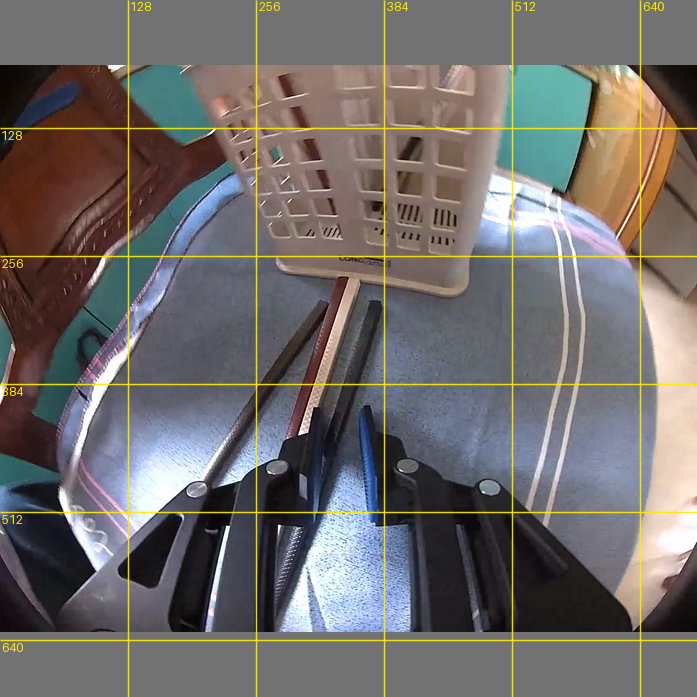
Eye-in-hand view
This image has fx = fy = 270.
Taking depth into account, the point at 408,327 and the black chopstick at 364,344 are 0.027 meters apart.
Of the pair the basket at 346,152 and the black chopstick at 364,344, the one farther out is the black chopstick.
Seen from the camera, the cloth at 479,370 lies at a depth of 0.126 meters.
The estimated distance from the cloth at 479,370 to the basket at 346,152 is 0.122 meters.
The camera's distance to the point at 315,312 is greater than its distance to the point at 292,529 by 0.054 meters.
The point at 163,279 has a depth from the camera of 0.192 meters.
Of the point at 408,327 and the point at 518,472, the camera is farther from the point at 408,327.
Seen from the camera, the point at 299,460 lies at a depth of 0.086 meters.
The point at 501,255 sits 0.159 meters from the camera.
